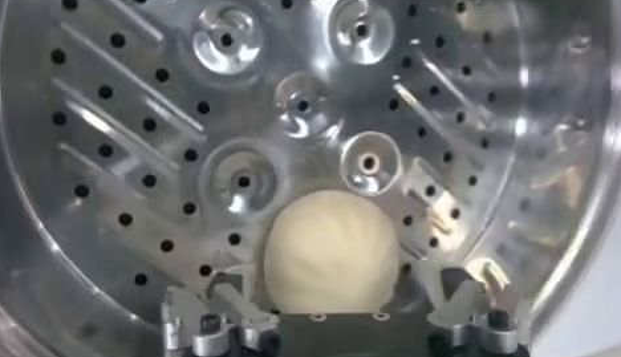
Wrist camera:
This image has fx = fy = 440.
1. What's the depth to the perforated floor at (223,93) in millimeters? Roughly is fine.
About 245 mm
2. camera to point (186,17) distance pls
[millimeters] Roughly is fine.
About 217 mm
3. Along the viewing direction, how far away is point (592,327) in millimeters? Roughly is fine.
About 537 mm
4. Tell me the distance from the viewpoint to point (490,52). [millimeters] Roughly is fine.
About 264 mm
5. What's the depth to point (475,185) in millimeters? Roughly is fine.
About 272 mm
6. Could you check if point (1,247) is closer to the camera than 100 mm? Reply YES or NO.
NO
7. Report the depth value at point (435,206). [millimeters] Roughly is fine.
About 270 mm
8. At what distance from the camera does point (182,130) appear in millimeters? Roughly is fine.
About 242 mm
